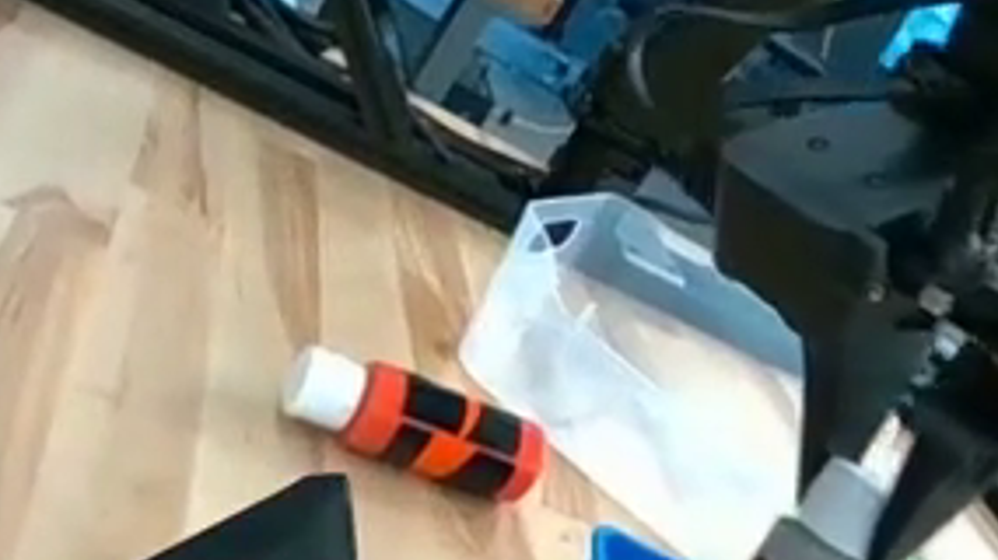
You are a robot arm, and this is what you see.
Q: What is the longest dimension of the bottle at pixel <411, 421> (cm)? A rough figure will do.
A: close to 10 centimetres
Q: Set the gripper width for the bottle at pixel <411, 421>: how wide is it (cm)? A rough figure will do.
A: Something like 3 centimetres.
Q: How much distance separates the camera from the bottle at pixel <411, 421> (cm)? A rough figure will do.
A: Approximately 42 centimetres.
